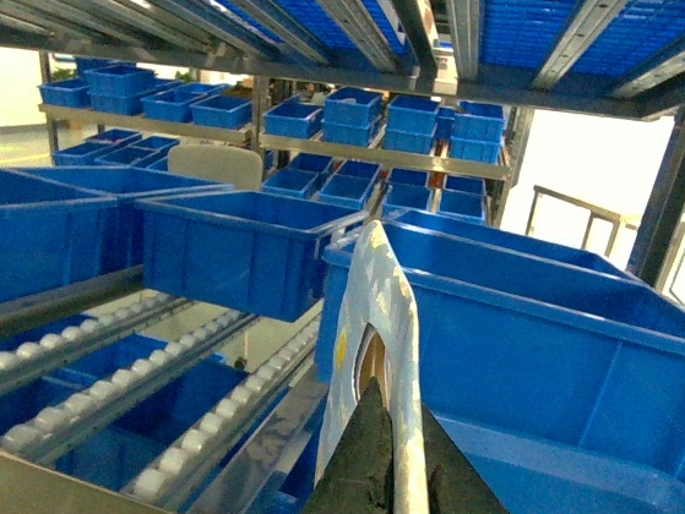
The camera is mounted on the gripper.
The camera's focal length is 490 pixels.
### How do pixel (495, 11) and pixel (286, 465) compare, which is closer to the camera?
pixel (286, 465)

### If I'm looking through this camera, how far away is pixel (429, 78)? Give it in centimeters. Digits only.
96.7

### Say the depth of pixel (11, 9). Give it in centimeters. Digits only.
102.6

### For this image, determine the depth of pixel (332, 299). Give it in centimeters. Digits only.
65.9

